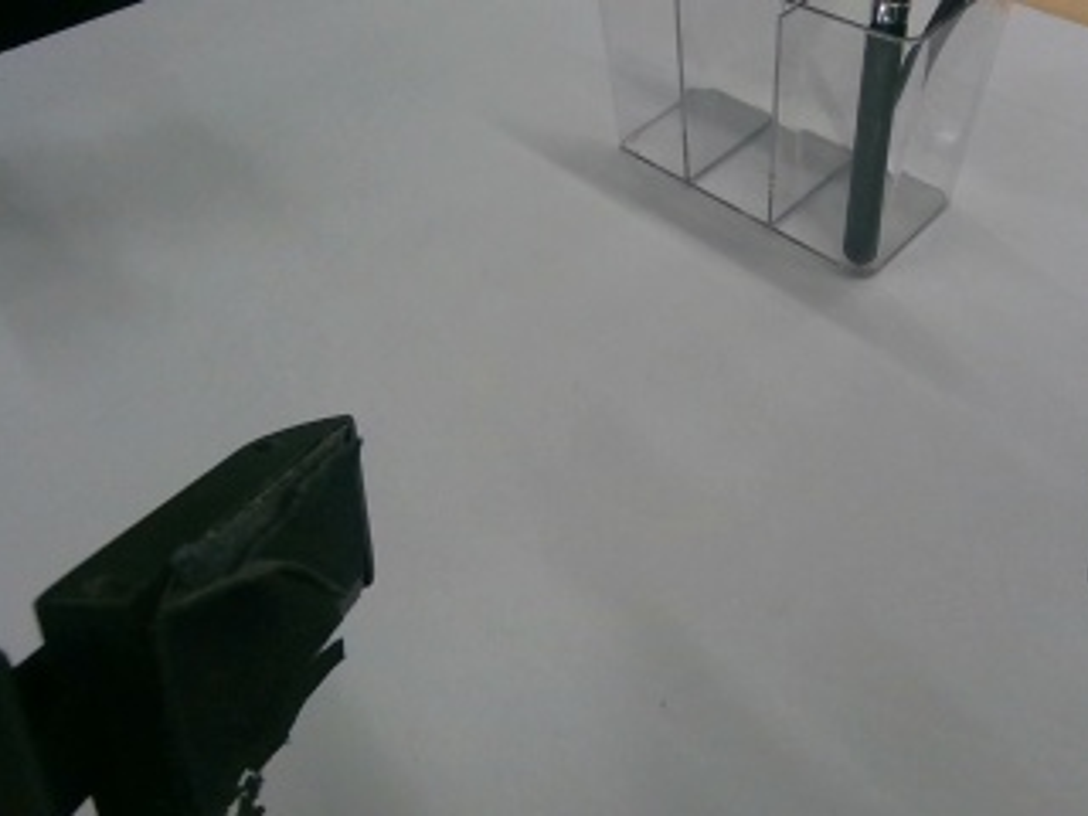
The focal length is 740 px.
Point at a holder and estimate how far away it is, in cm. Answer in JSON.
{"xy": [739, 117], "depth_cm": 24.7}
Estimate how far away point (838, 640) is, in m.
0.188
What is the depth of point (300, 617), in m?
0.072
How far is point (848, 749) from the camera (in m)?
0.173
